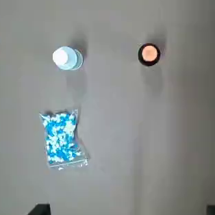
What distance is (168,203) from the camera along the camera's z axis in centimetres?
63.0

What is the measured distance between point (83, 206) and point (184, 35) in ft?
1.545

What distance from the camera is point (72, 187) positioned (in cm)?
65.6

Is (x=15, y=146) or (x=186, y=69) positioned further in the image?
(x=15, y=146)

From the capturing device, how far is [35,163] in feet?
2.164

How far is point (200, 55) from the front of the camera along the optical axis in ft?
1.905

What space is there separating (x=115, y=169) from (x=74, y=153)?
104 millimetres

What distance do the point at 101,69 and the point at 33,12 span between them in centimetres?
19.1

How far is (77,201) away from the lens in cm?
65.8

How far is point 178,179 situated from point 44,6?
49.9cm

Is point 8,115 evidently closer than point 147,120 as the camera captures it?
No

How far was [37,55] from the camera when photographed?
0.627 m

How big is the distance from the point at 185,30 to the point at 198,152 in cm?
28.2

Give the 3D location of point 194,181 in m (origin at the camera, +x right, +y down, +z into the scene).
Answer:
(0.212, 0.181, 0.616)

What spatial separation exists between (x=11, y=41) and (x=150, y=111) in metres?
0.347

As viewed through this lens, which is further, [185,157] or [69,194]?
[69,194]

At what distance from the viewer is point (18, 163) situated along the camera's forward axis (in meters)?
0.665

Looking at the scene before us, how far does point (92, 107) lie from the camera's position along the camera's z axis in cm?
62.6

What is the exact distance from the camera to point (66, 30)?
24.11 inches

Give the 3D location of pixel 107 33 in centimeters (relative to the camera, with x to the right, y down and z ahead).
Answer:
(0.3, -16.3, 60.1)

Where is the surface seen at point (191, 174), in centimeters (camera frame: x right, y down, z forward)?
(20.3, 16.2, 61.5)
